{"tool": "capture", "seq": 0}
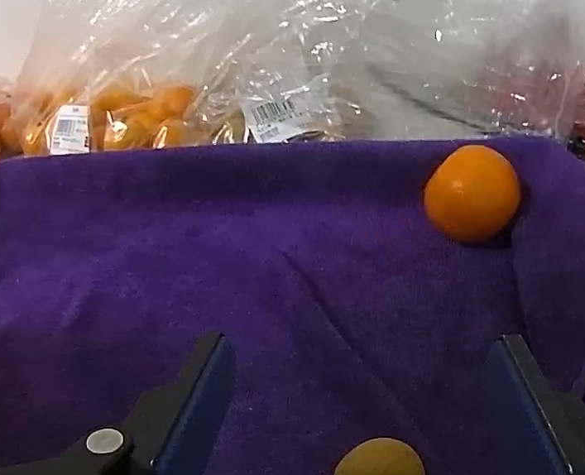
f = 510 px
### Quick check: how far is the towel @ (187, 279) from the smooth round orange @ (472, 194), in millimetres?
129 mm

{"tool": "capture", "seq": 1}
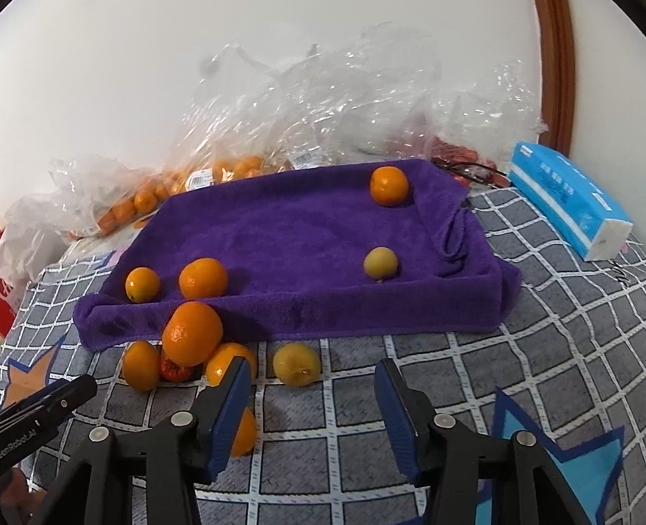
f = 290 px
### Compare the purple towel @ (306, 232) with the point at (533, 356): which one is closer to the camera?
the point at (533, 356)

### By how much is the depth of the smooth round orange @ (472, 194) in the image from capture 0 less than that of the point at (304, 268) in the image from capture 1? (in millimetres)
48 mm

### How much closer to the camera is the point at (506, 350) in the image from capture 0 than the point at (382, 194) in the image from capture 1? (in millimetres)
196 mm

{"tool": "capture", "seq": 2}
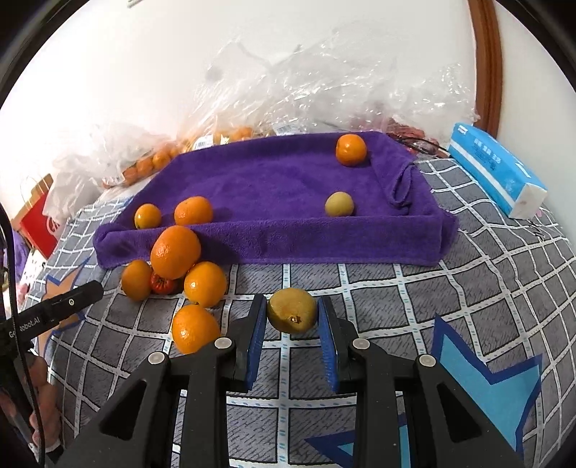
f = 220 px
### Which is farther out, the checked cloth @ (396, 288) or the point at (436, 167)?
the point at (436, 167)

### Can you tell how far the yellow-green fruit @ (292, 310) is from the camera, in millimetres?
108 mm

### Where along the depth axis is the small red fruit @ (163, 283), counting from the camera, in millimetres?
154 mm

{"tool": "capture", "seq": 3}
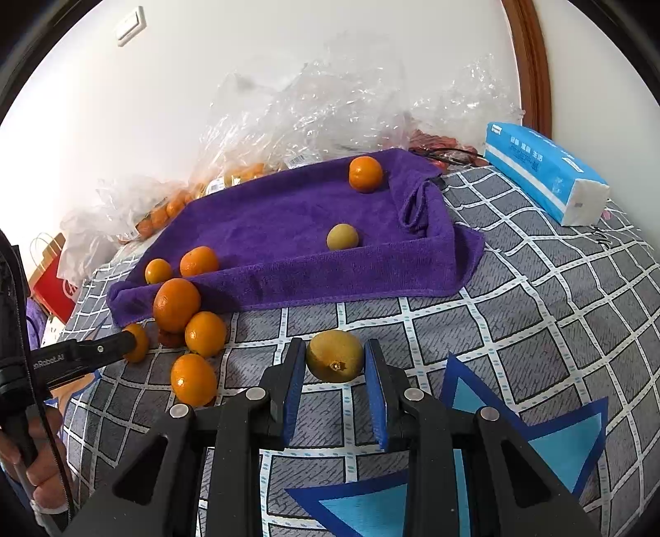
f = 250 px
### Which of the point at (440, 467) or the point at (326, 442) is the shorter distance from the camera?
the point at (440, 467)

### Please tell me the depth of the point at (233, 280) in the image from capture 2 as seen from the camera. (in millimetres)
167 mm

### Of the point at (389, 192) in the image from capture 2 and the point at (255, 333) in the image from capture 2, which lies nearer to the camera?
the point at (255, 333) in the image from capture 2

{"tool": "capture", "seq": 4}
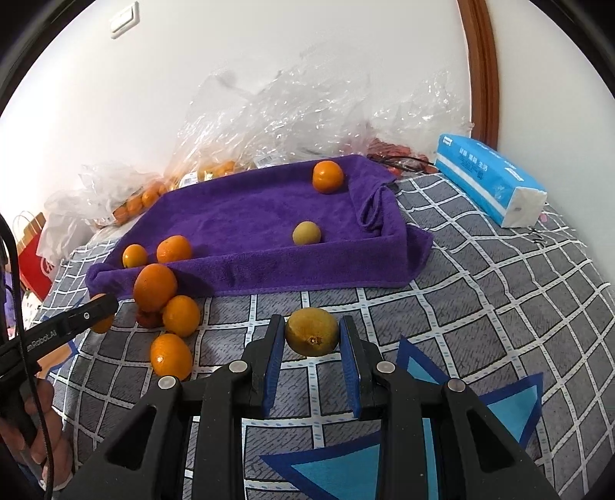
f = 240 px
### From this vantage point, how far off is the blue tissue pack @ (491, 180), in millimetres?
193 mm

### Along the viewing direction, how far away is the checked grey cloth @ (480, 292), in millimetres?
139 mm

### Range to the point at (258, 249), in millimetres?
229 mm

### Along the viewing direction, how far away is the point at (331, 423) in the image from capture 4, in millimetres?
106 mm

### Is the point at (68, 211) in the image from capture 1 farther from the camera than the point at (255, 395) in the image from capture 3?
yes

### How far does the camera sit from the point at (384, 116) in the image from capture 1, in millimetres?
305 mm

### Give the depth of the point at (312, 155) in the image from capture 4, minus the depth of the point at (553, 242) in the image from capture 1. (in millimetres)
126 mm

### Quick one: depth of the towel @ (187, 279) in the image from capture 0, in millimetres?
228 mm

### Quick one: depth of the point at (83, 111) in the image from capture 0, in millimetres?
326 mm

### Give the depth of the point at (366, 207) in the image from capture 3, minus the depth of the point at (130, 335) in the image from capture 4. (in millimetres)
89 mm

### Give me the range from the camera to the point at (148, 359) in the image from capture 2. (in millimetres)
61 mm

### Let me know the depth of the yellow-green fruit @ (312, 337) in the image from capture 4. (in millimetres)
107 mm

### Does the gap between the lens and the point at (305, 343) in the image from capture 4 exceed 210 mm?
no

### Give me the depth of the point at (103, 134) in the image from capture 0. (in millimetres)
313 mm

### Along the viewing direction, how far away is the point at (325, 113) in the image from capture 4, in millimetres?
289 mm

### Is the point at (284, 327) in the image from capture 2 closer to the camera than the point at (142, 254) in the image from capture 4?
yes

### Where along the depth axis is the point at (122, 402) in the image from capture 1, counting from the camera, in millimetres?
156 mm

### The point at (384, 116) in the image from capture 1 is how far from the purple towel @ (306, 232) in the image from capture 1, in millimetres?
170 mm

